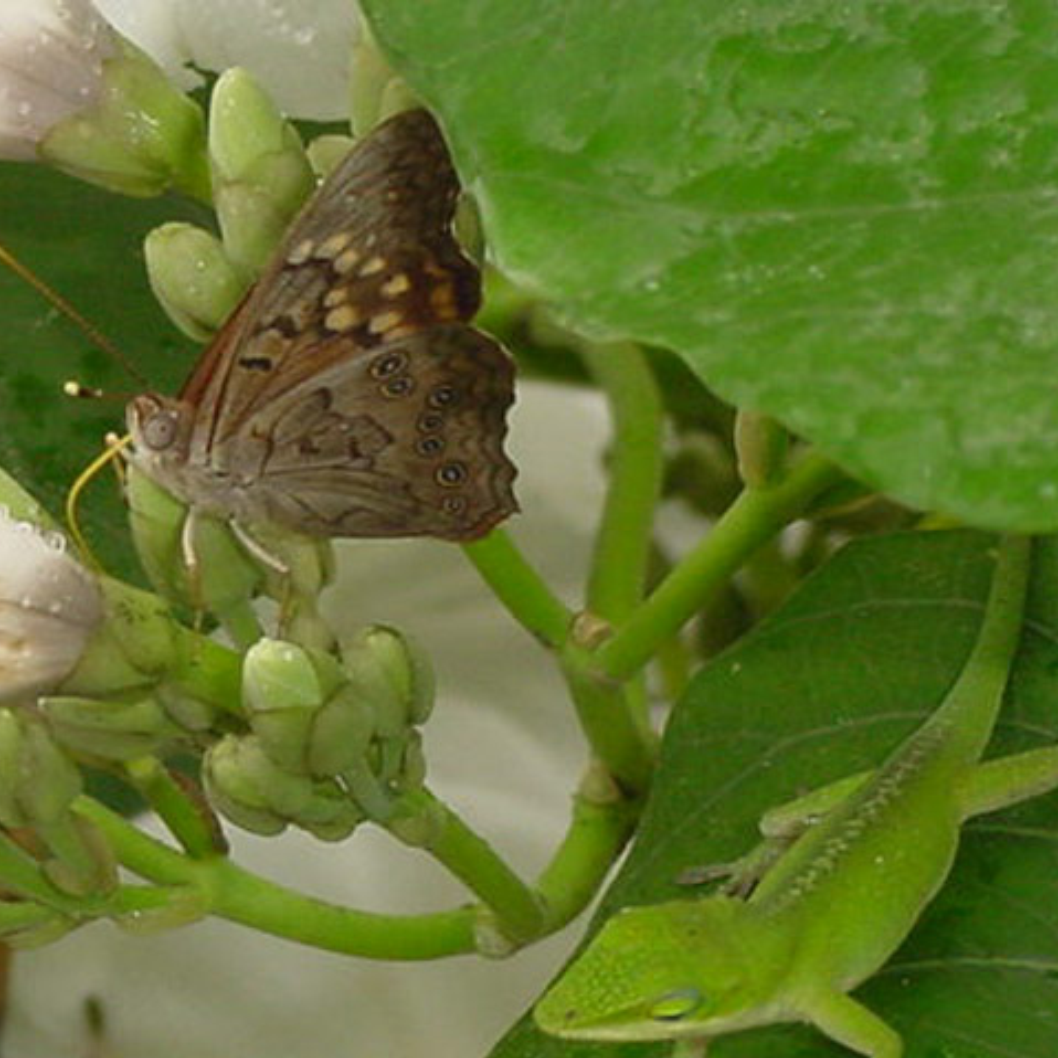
- Please compute the straight-line distance between the butterfly @ (352, 367) and the cluster of green buds @ (138, 736). Roughly is fine.
- 3 cm
- gripper aperture needed for the butterfly @ (352, 367)? Roughly is fine.
- 3 cm
